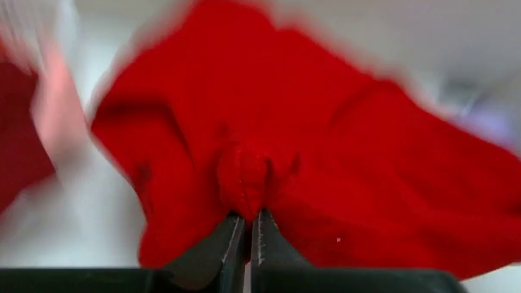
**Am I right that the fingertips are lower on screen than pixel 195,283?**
No.

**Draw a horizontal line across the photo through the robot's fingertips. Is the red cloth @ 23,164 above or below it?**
In the photo, the red cloth @ 23,164 is above the robot's fingertips.

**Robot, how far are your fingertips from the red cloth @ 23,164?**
33.1 centimeters away.

